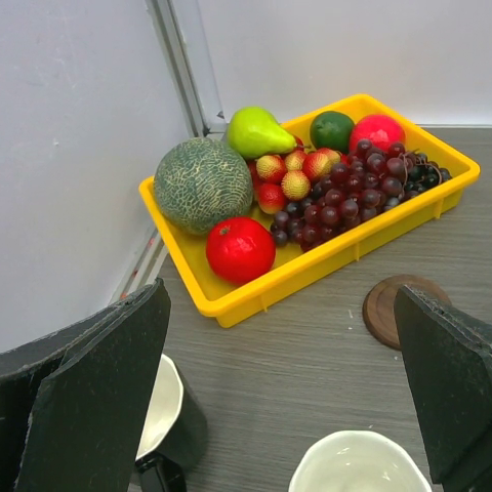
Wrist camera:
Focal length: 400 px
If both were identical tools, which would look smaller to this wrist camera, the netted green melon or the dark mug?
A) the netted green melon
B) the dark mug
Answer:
A)
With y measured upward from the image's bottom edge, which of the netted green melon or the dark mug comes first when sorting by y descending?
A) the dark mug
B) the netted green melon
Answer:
B)
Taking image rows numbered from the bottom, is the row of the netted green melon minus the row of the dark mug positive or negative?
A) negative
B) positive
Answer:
B)
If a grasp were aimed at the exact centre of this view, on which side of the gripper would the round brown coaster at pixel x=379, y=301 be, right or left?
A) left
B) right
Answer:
B)
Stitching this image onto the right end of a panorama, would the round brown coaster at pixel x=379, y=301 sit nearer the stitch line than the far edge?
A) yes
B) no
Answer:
B)
